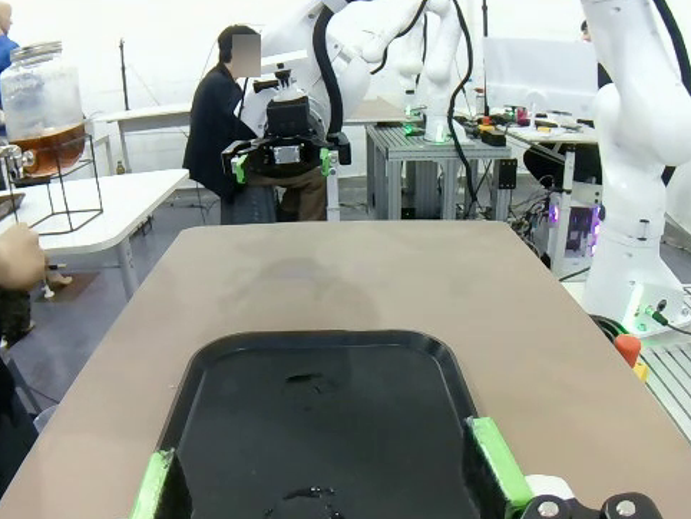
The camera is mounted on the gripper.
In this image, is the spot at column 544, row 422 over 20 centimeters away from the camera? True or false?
true
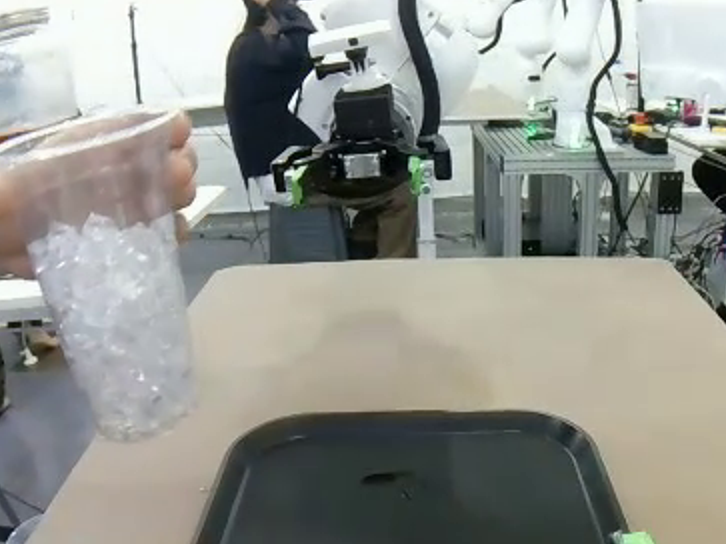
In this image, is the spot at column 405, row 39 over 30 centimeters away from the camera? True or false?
true
